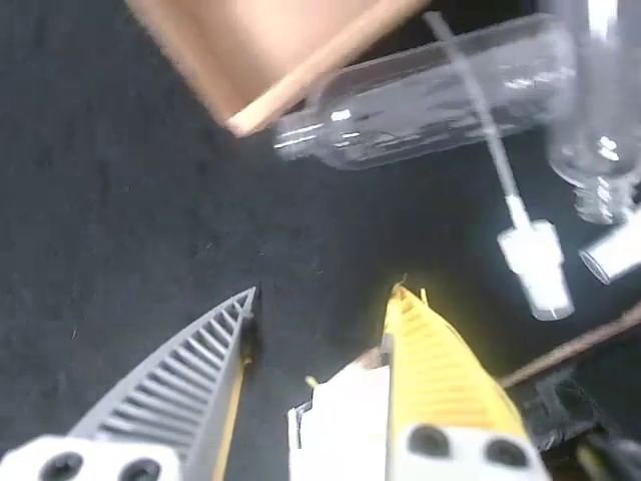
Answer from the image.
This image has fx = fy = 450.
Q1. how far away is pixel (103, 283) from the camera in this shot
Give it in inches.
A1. 9.4 in

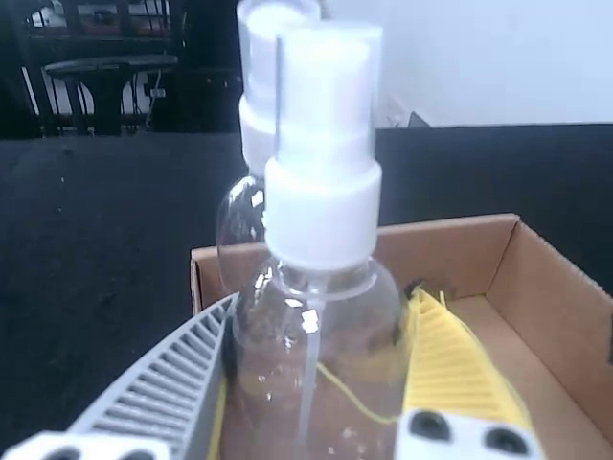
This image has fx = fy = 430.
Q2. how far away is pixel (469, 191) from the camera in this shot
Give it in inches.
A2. 13.6 in

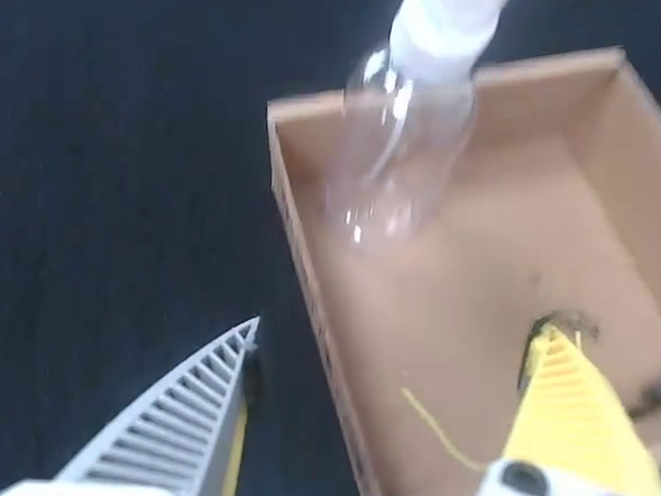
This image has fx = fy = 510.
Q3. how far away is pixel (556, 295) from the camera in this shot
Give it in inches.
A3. 8.8 in

